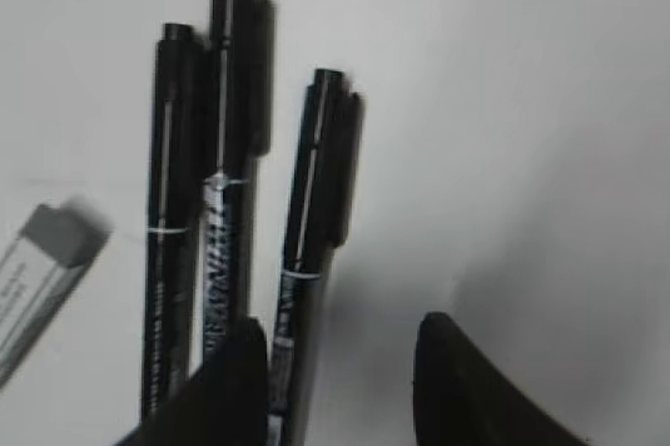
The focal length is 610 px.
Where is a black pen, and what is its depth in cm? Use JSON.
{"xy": [174, 150], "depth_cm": 14.3}
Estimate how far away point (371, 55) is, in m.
0.144
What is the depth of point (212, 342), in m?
0.151
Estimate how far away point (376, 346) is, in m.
0.154
